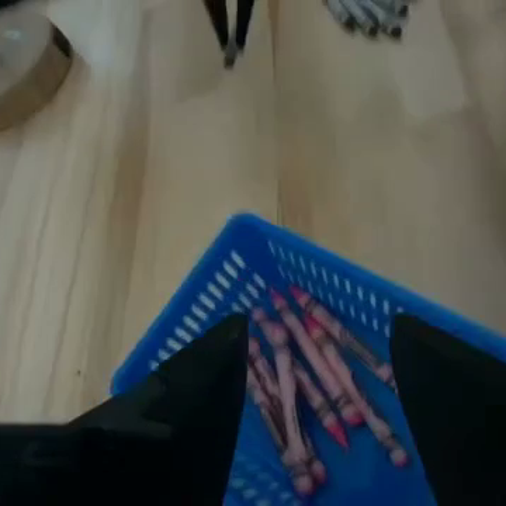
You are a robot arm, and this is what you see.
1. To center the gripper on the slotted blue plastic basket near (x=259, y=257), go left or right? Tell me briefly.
Confirmed: left.
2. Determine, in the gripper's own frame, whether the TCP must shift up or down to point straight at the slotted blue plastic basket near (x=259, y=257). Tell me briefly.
Shift down.
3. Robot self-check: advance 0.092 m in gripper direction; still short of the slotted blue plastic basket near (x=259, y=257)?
Yes.
